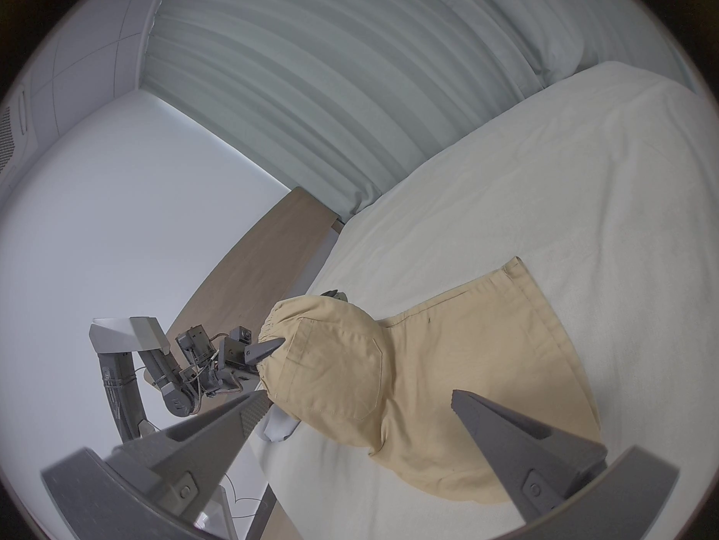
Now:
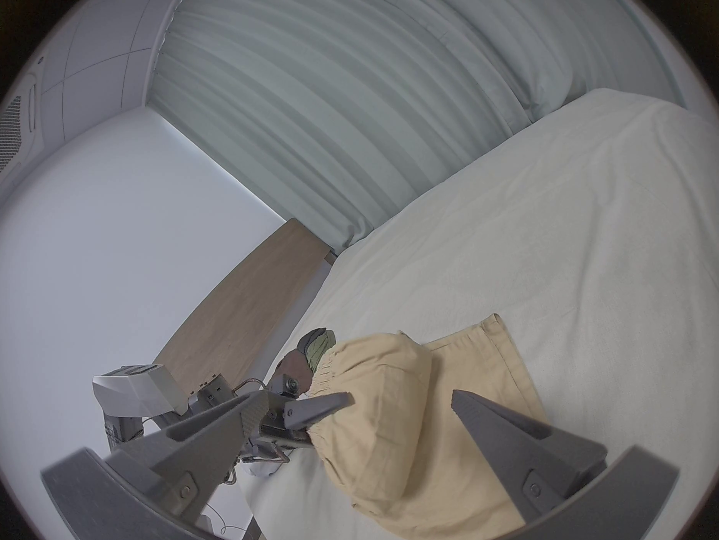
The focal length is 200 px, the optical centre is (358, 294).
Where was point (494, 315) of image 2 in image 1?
[516, 258]
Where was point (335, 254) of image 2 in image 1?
[342, 221]
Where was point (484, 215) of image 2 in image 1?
[499, 171]
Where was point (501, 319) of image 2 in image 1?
[523, 262]
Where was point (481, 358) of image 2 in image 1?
[505, 300]
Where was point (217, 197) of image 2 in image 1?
[219, 170]
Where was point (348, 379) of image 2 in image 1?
moved
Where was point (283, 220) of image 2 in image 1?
[288, 189]
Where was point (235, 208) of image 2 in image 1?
[239, 180]
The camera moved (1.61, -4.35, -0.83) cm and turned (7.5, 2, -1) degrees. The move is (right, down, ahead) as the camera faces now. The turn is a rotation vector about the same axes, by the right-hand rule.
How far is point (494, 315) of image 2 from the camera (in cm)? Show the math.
Same point in image 1: (516, 258)
Lens distortion: too large to triangulate
Depth by eye ≈ 24.5 cm
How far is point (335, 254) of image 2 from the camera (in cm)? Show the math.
Same point in image 1: (342, 221)
Lens distortion: small
Without the rotation = (342, 221) rotated by (-7.5, -2, 1) degrees = (337, 249)
Disparity in y = 249 − 254 = -5 px, too small to triangulate
Depth by eye ≈ 152.9 cm
